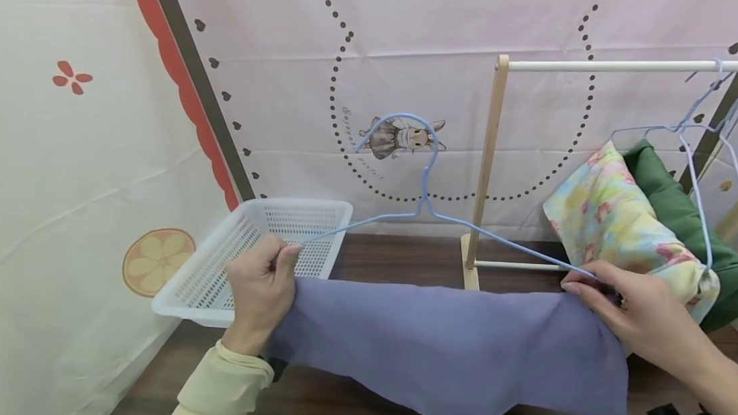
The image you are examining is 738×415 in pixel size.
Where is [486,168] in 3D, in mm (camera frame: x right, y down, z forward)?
(184, -68, 496)

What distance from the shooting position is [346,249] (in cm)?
76.7

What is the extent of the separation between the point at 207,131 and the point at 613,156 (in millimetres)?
766

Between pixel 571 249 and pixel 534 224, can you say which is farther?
pixel 534 224

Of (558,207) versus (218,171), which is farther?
(218,171)

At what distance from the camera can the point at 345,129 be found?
25.82 inches

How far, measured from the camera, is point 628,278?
271 mm

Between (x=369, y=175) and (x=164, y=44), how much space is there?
416 mm

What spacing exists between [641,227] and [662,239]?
0.036 metres

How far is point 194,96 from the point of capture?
0.640m

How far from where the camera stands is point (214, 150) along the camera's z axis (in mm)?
701

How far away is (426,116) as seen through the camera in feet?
2.022

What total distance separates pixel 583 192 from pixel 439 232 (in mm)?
309

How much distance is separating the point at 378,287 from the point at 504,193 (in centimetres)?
46.9

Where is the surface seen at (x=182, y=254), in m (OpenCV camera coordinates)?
(-0.335, 0.095, 0.633)

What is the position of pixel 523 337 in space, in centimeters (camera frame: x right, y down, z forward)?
(16.3, 15.2, 32.4)

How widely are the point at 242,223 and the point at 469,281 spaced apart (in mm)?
522

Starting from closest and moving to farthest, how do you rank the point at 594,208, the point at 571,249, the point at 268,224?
the point at 594,208 < the point at 571,249 < the point at 268,224

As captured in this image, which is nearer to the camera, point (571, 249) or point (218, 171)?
point (571, 249)

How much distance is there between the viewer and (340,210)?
2.466 feet

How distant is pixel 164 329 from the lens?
0.606 metres

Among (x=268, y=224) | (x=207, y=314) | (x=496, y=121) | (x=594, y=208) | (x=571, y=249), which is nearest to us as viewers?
(x=496, y=121)

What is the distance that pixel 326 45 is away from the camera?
567 millimetres
